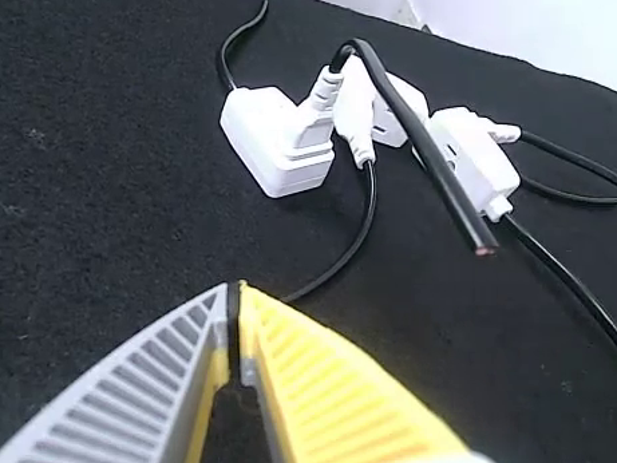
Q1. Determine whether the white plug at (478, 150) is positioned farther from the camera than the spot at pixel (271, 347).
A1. Yes.

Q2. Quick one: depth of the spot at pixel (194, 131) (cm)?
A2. 25.6 centimeters.

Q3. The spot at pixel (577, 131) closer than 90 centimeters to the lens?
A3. Yes.

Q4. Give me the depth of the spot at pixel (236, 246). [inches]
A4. 8.7 inches.

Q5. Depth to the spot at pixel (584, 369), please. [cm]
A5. 25.4 centimeters.

